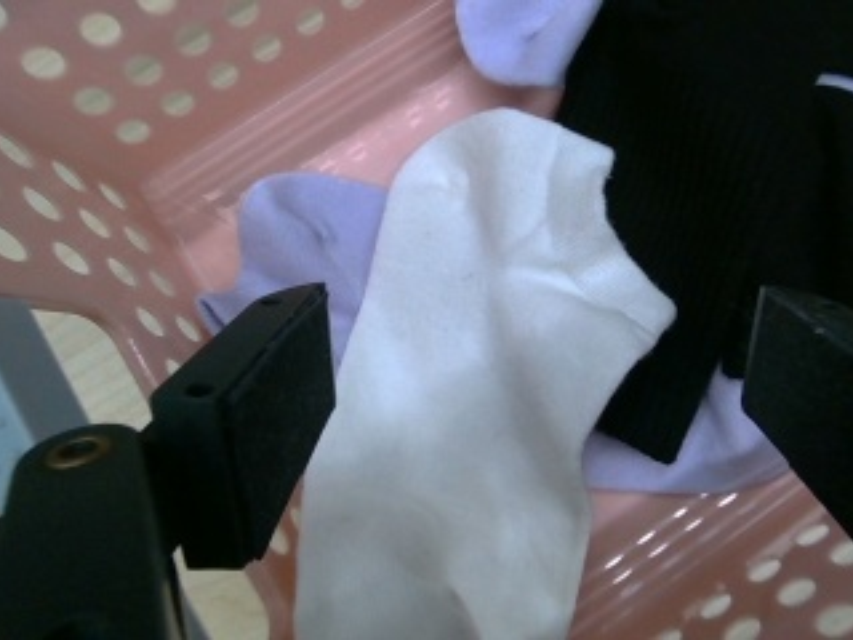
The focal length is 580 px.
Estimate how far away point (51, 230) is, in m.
0.126
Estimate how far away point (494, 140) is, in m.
0.163
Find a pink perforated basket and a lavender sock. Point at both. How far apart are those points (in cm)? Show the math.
Pink perforated basket: pixel (121, 108), depth ≈ 15.5 cm
Lavender sock: pixel (310, 217), depth ≈ 17.1 cm
Difference in the image plane ≈ 5.4 cm
Depth difference = 17.1 - 15.5 = 1.6 cm
Total distance = √(difference in the image plane² + depth difference²) = √(5.4² + 1.6²) = 5.6 cm
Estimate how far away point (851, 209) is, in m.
0.151
